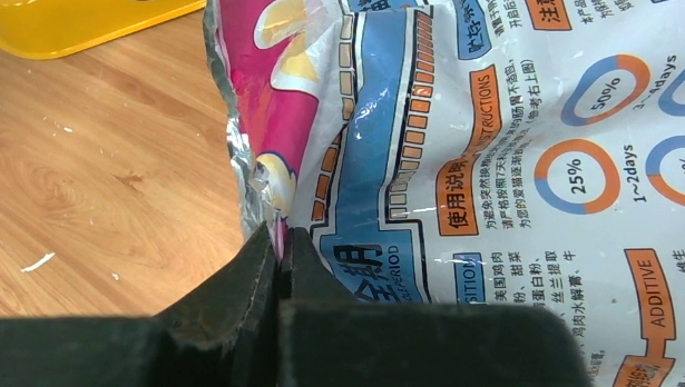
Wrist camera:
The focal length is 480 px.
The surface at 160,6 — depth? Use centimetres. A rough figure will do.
35 centimetres

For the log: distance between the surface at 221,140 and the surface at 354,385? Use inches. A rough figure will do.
13 inches

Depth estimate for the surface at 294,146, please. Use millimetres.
124 millimetres

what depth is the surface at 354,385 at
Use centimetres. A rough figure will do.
3 centimetres

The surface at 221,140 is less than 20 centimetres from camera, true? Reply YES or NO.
NO

